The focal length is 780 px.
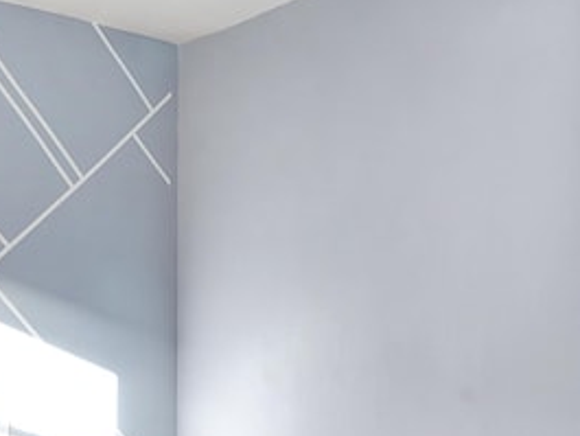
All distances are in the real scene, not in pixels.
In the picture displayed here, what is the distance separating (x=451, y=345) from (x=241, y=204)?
1371mm

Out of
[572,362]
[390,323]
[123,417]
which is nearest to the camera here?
[572,362]

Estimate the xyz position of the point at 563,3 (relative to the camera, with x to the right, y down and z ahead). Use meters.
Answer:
(0.93, -0.75, 2.97)

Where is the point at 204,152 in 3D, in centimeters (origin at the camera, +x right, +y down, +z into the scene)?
(-48, -36, 433)

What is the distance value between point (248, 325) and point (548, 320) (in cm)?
156

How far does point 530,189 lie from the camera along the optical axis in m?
3.02

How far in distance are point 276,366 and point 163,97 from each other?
1.66 meters

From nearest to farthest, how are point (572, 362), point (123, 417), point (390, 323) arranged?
point (572, 362) → point (390, 323) → point (123, 417)

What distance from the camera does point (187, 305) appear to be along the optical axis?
4.39 meters

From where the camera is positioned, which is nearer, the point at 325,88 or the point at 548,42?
the point at 548,42

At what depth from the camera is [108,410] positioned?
13.3 ft

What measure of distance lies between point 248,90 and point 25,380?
186 cm

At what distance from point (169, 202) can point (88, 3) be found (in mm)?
1224

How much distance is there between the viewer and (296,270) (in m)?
3.82

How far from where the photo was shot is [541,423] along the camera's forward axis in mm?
2960

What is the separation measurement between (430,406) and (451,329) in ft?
1.08

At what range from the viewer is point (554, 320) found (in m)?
2.94

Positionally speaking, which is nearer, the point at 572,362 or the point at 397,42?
the point at 572,362

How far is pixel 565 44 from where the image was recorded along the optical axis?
295cm

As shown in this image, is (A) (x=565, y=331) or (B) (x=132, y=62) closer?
(A) (x=565, y=331)

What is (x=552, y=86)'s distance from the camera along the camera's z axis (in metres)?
2.98

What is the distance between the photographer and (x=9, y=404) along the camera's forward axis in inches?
143

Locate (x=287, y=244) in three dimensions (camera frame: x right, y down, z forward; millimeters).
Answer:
(-23, 129, 3867)
